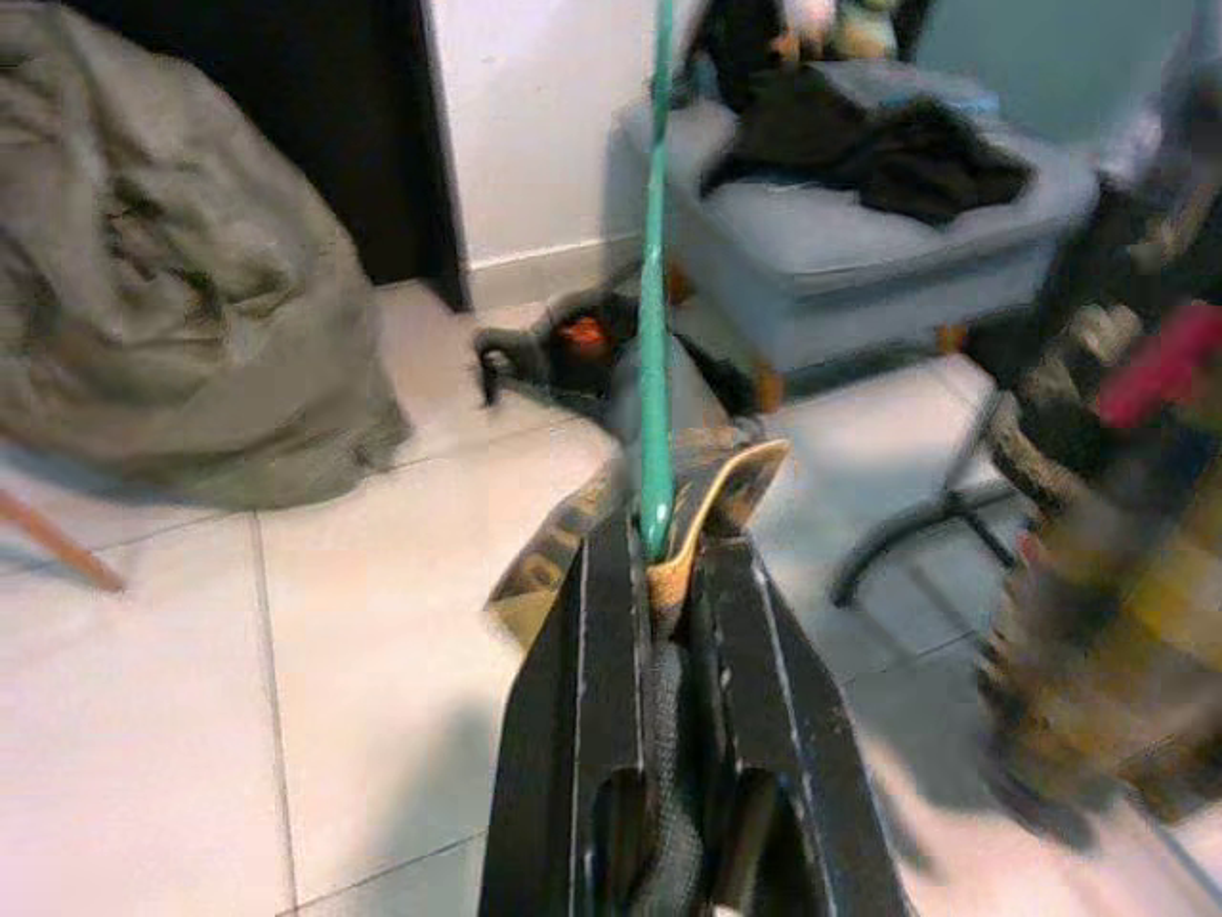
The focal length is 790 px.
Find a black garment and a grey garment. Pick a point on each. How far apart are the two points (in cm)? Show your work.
Black garment: at (913, 161), depth ≈ 98.5 cm
Grey garment: at (188, 335), depth ≈ 90.9 cm
Offset in the image plane ≈ 90.2 cm
Depth offset = 98.5 - 90.9 = 7.6 cm
Straight-line distance = √(offset in the image plane² + depth offset²) = √(90.2² + 7.6²) = 90.5 cm
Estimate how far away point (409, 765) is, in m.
0.87
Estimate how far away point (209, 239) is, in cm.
87.1
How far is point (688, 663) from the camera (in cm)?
8.3
